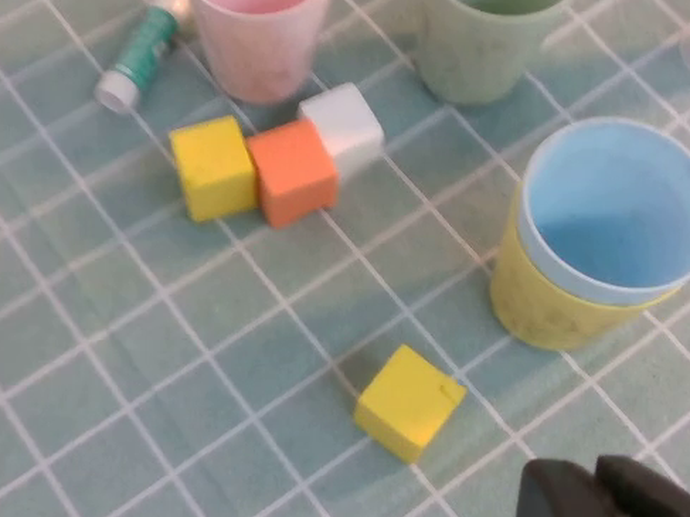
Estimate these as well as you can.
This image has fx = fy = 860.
What would you say the width of the lone yellow block is? Roughly is fine. 0.04 m
How far does the lone yellow block lie from the point of view of this shot? Roughly is fine. 0.38 m
